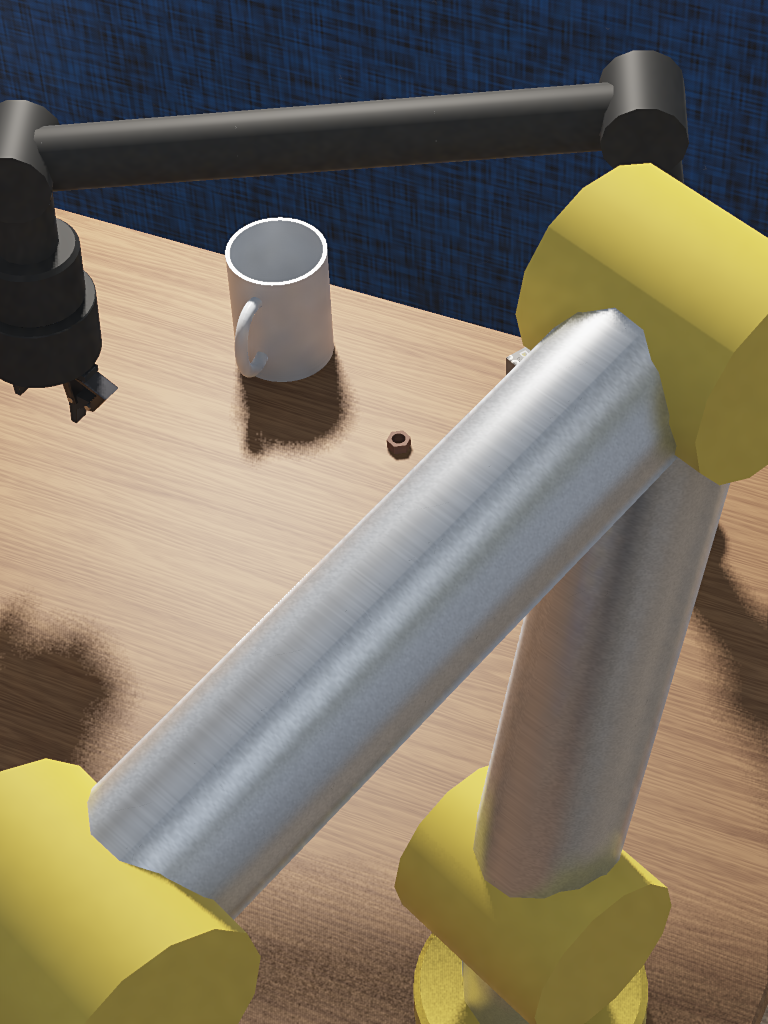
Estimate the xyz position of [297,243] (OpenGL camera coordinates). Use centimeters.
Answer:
(-6.8, 21.0, -186.3)

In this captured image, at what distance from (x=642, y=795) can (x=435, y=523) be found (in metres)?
0.587

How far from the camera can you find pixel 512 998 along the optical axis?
1346mm

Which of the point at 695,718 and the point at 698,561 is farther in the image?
the point at 695,718

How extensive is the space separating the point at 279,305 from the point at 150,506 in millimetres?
182

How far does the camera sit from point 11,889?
986 mm

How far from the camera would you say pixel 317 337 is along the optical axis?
1.855 meters

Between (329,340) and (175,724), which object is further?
(329,340)

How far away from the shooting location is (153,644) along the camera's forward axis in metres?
1.697

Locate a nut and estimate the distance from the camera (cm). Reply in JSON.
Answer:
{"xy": [400, 446], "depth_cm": 181.0}

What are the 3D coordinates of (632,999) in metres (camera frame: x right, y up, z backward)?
(0.151, -0.296, -1.449)

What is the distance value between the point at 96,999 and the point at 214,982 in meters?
0.068

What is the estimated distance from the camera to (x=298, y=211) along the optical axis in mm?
2389

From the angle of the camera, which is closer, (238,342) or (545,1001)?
(545,1001)

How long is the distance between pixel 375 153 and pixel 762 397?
0.463 metres

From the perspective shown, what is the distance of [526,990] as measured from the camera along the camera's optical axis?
4.367 feet

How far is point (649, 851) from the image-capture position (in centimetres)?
156.3

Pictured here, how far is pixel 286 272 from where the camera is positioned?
1.889 metres
